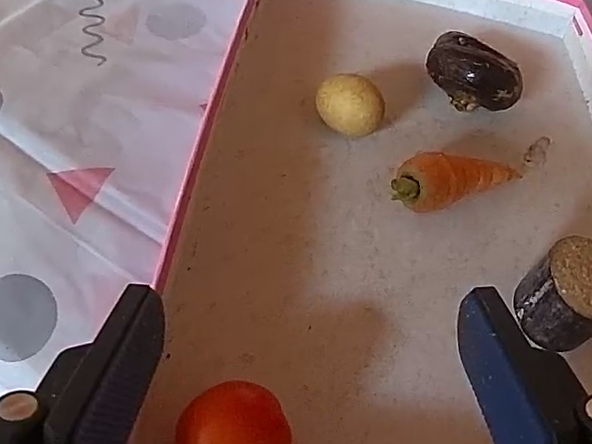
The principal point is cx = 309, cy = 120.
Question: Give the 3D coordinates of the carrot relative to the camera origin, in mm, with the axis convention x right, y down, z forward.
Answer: 43, 14, 199

